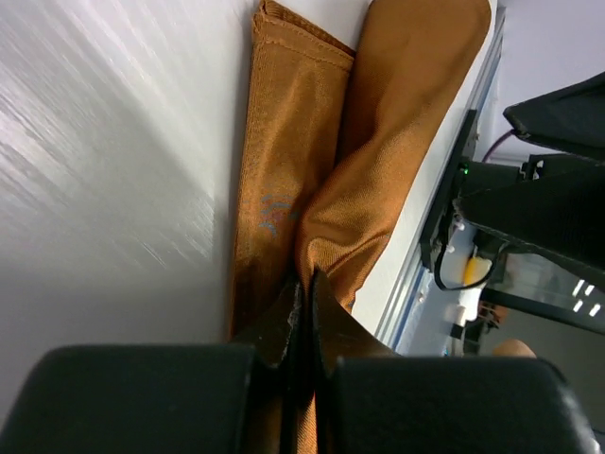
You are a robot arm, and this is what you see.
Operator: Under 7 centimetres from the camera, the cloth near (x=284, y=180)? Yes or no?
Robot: No
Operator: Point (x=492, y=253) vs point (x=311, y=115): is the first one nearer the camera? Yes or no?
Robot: No
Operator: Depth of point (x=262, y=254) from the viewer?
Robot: Approx. 12.9 centimetres
